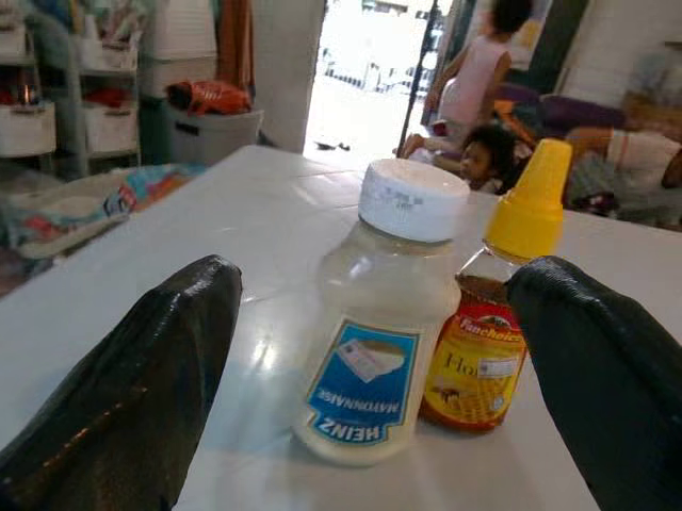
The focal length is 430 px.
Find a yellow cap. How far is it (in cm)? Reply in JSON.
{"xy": [524, 229], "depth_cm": 20.4}
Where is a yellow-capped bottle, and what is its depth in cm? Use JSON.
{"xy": [476, 364], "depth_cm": 21.8}
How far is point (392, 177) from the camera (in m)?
0.166
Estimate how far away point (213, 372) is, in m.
0.083
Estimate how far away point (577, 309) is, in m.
0.076
